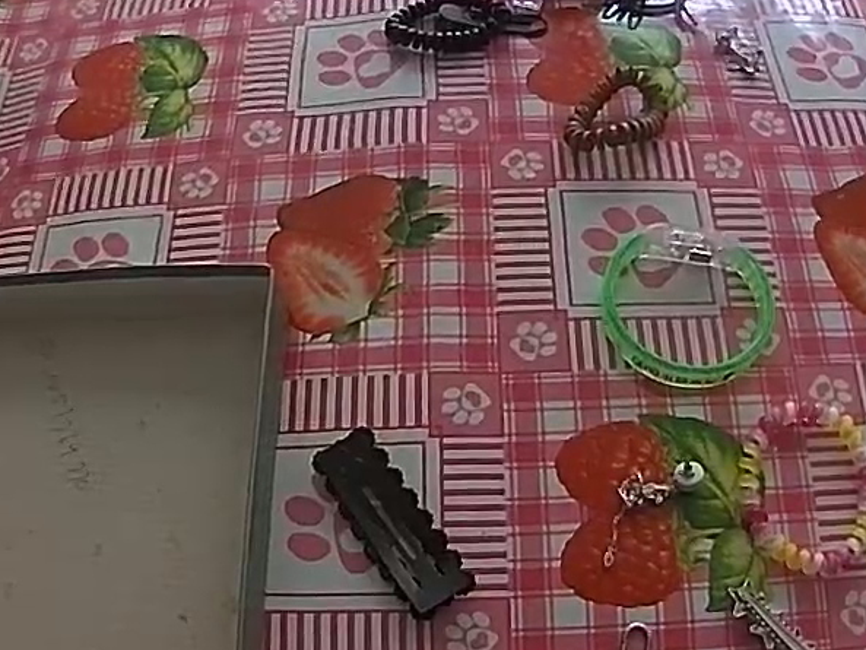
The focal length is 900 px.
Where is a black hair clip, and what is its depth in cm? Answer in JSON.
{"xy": [359, 476], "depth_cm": 35.7}
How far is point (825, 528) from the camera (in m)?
0.341
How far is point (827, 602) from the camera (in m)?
0.330
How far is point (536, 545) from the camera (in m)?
0.348
